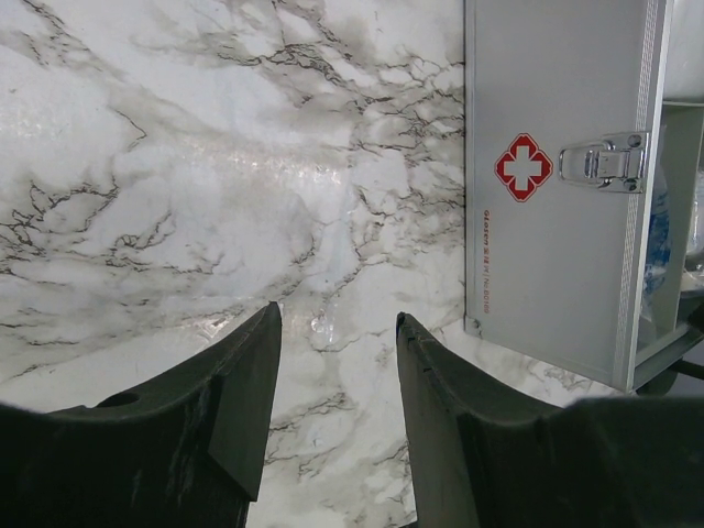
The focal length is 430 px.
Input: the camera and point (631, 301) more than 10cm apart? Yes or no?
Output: Yes.
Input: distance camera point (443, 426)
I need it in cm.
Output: Around 7.2cm.
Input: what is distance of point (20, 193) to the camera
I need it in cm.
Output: Around 16.7cm.
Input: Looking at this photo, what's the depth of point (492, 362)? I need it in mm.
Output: Around 362mm.
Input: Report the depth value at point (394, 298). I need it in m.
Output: Around 0.287m.
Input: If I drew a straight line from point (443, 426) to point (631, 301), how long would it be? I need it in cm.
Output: Around 20.3cm.
